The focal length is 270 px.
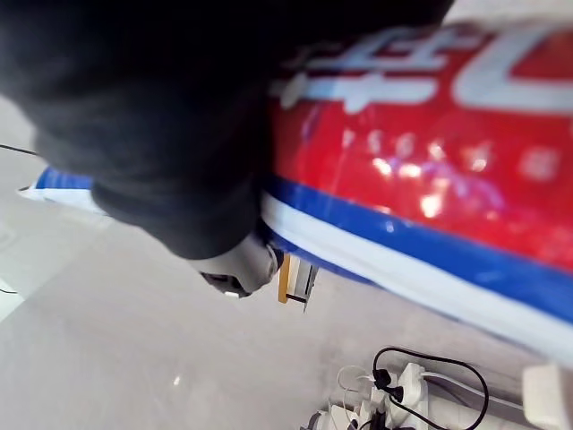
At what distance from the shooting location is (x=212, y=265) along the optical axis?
0.264 feet

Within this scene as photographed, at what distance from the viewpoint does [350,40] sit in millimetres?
61

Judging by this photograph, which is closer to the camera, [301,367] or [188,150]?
[188,150]

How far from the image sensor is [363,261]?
6.2cm

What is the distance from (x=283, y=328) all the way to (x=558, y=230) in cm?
73.5

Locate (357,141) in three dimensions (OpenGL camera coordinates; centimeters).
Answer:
(1.7, 1.8, -5.6)

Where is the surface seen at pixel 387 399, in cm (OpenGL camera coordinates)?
(26.2, -41.7, -64.1)

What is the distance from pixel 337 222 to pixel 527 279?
3.6 centimetres

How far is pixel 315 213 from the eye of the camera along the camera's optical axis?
0.213 feet

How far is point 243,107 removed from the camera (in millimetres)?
57

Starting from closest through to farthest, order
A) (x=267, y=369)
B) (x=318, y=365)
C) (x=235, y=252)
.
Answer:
(x=235, y=252) < (x=318, y=365) < (x=267, y=369)

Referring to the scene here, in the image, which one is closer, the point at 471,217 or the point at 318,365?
the point at 471,217

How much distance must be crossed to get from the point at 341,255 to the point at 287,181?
0.023 metres

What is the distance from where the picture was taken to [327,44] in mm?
62

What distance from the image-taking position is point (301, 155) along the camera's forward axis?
6.3 cm

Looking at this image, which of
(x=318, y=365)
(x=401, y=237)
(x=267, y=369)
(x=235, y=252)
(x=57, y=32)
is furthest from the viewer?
(x=267, y=369)

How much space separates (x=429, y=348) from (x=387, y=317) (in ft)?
0.397

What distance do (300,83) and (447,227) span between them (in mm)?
44

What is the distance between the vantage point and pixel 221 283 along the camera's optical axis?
91 mm

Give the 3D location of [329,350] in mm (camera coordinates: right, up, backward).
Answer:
(139, -335, -715)

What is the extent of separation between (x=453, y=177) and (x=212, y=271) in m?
0.067

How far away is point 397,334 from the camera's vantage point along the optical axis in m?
0.569
